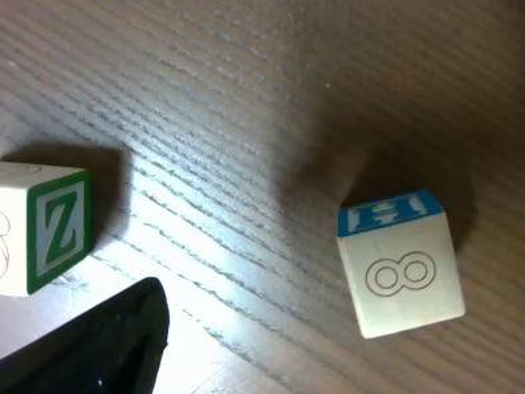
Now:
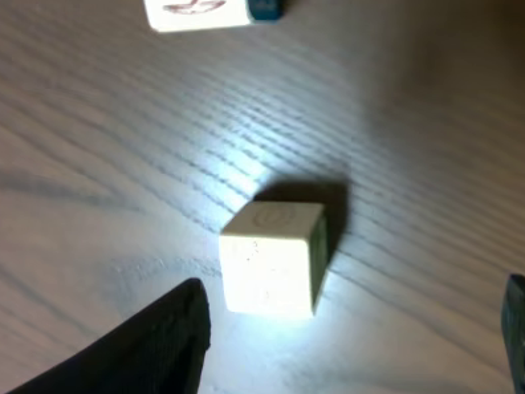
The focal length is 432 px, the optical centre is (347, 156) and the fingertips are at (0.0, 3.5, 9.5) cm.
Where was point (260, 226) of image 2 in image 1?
out of view
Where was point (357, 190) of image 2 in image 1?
[132, 158]
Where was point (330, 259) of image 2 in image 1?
[94, 241]
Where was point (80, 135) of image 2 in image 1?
out of view
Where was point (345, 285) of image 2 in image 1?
[109, 275]
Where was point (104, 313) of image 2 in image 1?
out of view
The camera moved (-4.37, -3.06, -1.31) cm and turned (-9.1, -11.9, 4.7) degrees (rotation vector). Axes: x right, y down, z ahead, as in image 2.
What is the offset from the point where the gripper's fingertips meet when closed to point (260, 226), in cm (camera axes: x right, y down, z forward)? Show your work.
In image 1: out of view, so can't triangulate
Estimated depth ≈ 14.5 cm
Right of the camera = (x - centre x) × depth / focal length = (260 - 347) × 14.5 / 432 = -2.9 cm
Down from the camera = (y - centre y) × depth / focal length = (226 - 156) × 14.5 / 432 = 2.3 cm
Offset = (right, down, depth) - fingertips = (-2.9, 2.3, 14.5) - (0.0, 3.5, 9.5) = (-2.9, -1.2, 5.0) cm
Would the fingertips close on that exact spot? no
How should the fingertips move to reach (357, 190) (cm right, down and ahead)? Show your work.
In image 1: (132, 158)
Lens distortion: small
Corrected for the turn = (132, 158) rotated by (9.1, 11.9, -4.7) degrees = (232, 104)
Parallax in x = 232 - 357 = -125 px
Pixels from centre = 232 - 347 = -115 px
Depth = (focal length × move right - pixels from centre × move ahead) / parallax = (432 × (-4.37) - (-115) × (-1.31)) / (-125) = (-1887.84 - 150.65) / (-125) = -2038.49 / (-125) = 16.3 cm
Right of the camera = (x - centre x) × depth / focal length = (357 - 347) × 16.3 / 432 = 0.4 cm
Down from the camera = (y - centre y) × depth / focal length = (190 - 156) × 16.3 / 432 = 1.3 cm
Offset = (right, down, depth) - fingertips = (0.4, 1.3, 16.3) - (0.0, 3.5, 9.5) = (0.4, -2.2, 6.8) cm
Would the fingertips close on that exact spot? no
